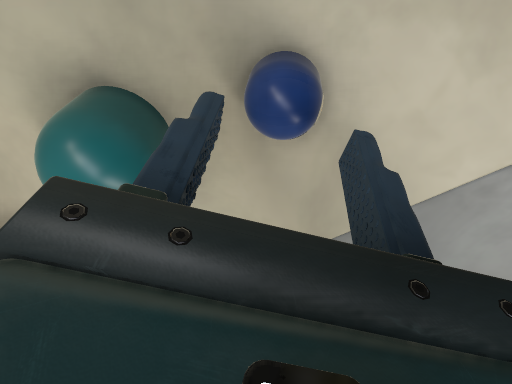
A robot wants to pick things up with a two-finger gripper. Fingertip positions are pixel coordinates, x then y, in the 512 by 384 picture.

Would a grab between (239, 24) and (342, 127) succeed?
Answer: Yes

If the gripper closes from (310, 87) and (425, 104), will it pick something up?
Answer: No

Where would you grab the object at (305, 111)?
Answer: [[227, 88], [341, 94]]

